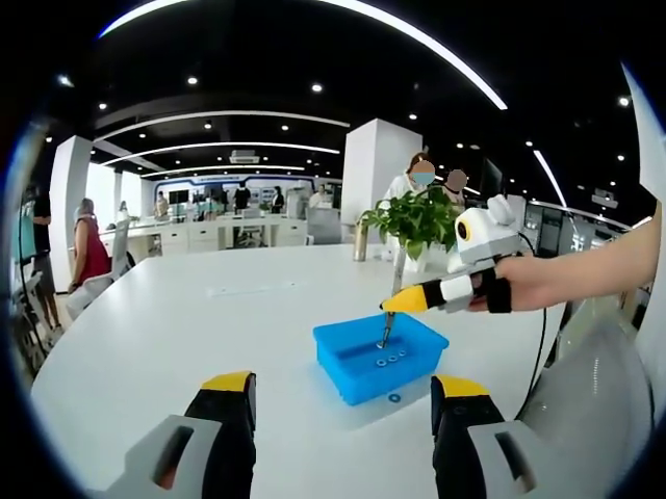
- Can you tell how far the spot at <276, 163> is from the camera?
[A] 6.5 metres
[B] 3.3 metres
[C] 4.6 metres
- C
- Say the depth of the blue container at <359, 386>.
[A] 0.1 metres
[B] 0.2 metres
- B
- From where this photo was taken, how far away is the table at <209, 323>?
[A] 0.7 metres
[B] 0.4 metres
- B
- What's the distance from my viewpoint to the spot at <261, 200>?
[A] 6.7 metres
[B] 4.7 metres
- B
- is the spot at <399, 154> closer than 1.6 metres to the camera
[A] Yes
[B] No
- B
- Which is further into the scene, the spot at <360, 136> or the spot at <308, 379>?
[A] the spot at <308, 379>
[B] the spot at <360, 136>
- B
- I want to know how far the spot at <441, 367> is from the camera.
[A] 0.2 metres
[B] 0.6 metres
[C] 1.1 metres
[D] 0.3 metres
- D
